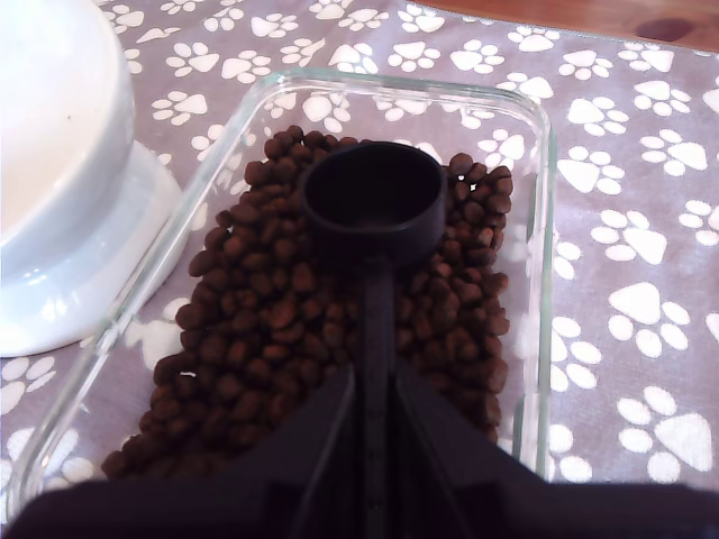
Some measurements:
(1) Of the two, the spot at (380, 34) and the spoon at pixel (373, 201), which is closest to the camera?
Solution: spoon at pixel (373, 201)
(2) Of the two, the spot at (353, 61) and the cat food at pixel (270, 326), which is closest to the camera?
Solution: cat food at pixel (270, 326)
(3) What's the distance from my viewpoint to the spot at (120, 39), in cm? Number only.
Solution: 34.6
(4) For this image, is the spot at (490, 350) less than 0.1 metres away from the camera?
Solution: no
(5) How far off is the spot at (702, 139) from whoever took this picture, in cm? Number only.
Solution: 26.5
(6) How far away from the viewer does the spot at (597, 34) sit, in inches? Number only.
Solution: 13.0
